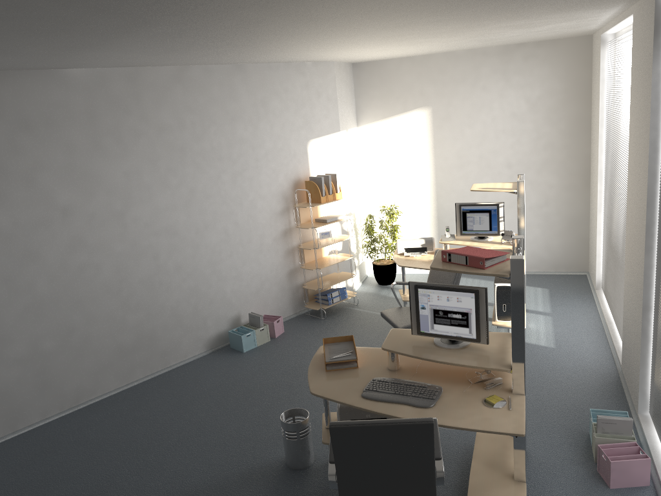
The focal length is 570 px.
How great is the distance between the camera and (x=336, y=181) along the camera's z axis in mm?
6833

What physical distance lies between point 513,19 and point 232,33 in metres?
2.23

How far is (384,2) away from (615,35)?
4173mm

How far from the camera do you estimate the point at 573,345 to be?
5574 mm

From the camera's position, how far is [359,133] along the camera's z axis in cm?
803

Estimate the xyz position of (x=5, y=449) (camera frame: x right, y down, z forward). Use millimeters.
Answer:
(-2675, 1655, 4711)

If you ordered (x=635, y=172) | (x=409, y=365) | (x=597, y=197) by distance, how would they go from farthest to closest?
1. (x=597, y=197)
2. (x=635, y=172)
3. (x=409, y=365)

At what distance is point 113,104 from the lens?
521 cm

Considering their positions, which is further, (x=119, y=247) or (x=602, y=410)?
(x=119, y=247)

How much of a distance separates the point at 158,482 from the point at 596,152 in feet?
18.8

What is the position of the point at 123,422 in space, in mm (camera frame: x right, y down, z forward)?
(-1792, 1507, 4959)

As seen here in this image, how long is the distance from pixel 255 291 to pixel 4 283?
262 centimetres

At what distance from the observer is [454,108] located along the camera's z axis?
297 inches

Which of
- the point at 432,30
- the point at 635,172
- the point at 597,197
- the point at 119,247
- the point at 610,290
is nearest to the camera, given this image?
the point at 635,172

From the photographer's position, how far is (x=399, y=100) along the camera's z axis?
305 inches

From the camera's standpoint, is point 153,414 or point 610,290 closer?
point 153,414

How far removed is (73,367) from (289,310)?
2584 mm

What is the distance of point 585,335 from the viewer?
5.76 m

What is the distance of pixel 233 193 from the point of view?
6.24m

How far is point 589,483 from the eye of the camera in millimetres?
3652

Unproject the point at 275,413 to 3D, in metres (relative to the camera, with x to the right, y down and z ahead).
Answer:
(-0.46, 1.40, 4.86)

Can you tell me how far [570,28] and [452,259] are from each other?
3.59m
